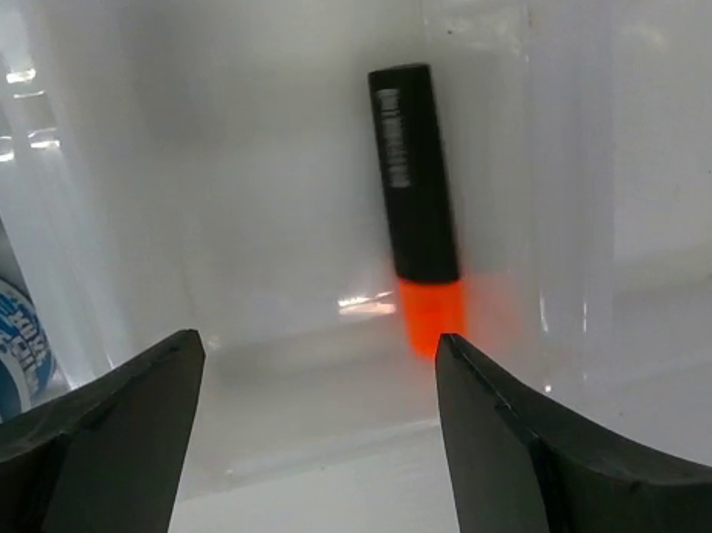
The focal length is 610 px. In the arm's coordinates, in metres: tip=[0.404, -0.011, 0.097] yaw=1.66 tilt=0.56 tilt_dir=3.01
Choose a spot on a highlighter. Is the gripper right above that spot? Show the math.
Highlighter: at (403, 97)
Spot straight below the gripper: (296, 252)
Error right in the image ≈ 0.035 m
Error up in the image ≈ 0.055 m
Image right, in the arm's axes = (cos(yaw), sin(yaw)) = (cos(1.66), sin(1.66)) = (-0.089, 0.996)
Image up, in the arm's axes = (-sin(yaw), cos(yaw)) = (-0.996, -0.089)
Move = error right * image right + error up * image up = 0.035 * (-0.089, 0.996) + 0.055 * (-0.996, -0.089) = (-0.058, 0.030) m
Target = tip + move = (0.404, -0.011) + (-0.058, 0.030) = (0.346, 0.019) m
Distance to move = sqrt((-0.058)^2 + 0.030^2) = 0.065 m
Lined up (within 0.02 m)? 0.065 >= 0.02, so no
